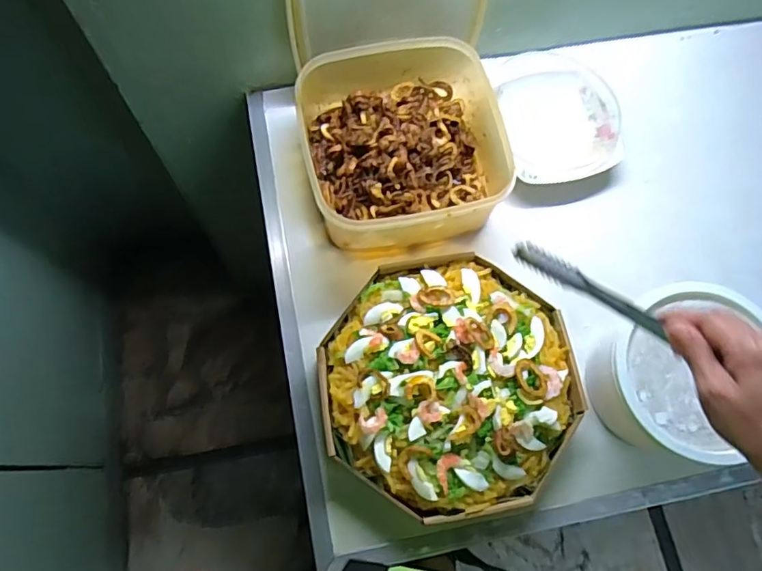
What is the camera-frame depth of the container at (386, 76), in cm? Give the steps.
Edges: (304, 164), (505, 127)
True size across the line of sight ≈ 23.1 cm
Apparent size = √((505 − 304)² + (164 − 127)²) = 204 px
Focal length ≈ 540 px
Distance from the camera = focal length × true size ÷ apparent size = 540 × 23.1 ÷ 204 = 61.1 cm
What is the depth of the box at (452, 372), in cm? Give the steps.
Edges: (455, 253), (455, 522)
True size across the line of sight ≈ 27.2 cm
Apparent size = 522 − 253 = 269 px
Distance from the camera = focal length × true size ÷ apparent size = 540 × 27.2 ÷ 269 = 54.6 cm
